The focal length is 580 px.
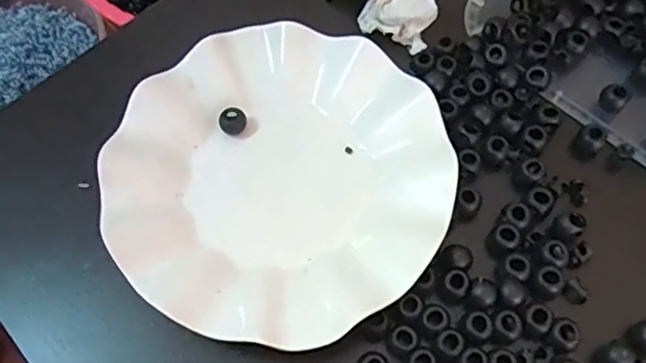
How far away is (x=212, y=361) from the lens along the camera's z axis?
0.277m

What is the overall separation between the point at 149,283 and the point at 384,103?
160 millimetres

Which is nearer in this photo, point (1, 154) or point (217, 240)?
point (217, 240)

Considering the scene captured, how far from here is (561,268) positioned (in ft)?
0.954

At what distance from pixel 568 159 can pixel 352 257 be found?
0.463ft

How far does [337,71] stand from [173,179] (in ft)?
0.373

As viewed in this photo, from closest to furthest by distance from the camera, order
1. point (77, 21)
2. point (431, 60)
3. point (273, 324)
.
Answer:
point (273, 324) → point (431, 60) → point (77, 21)

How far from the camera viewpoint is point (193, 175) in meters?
0.326

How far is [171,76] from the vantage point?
0.340 metres

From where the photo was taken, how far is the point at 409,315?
278 mm

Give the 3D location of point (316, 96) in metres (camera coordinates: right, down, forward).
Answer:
(-0.004, -0.050, 0.340)

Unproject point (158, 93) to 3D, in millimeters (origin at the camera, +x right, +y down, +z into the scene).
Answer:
(-96, -51, 335)

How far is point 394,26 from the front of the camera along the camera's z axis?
36.0 centimetres

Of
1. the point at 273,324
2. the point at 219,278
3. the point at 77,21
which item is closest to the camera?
the point at 273,324

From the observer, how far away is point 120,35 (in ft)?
1.254

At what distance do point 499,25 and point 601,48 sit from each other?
6.9 cm

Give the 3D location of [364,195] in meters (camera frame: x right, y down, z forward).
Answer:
(0.023, 0.007, 0.314)

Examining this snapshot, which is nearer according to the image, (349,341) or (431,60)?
(349,341)

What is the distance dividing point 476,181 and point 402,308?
9.4 centimetres

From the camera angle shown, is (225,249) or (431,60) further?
(431,60)

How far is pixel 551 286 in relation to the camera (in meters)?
0.284

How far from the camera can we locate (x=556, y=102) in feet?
1.108

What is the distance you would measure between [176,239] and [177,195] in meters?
0.027
